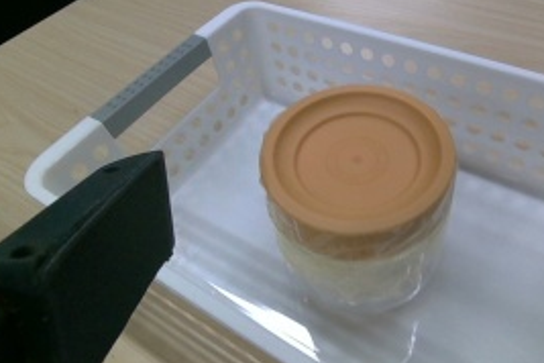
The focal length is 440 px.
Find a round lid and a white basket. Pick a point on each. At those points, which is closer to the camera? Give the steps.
Round lid: pixel (357, 153), depth ~ 18.8 cm
White basket: pixel (514, 319), depth ~ 21.5 cm
Depths: 18.8 < 21.5
Answer: round lid
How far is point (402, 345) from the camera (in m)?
0.211
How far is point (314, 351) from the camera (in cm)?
21.3
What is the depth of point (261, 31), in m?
0.299
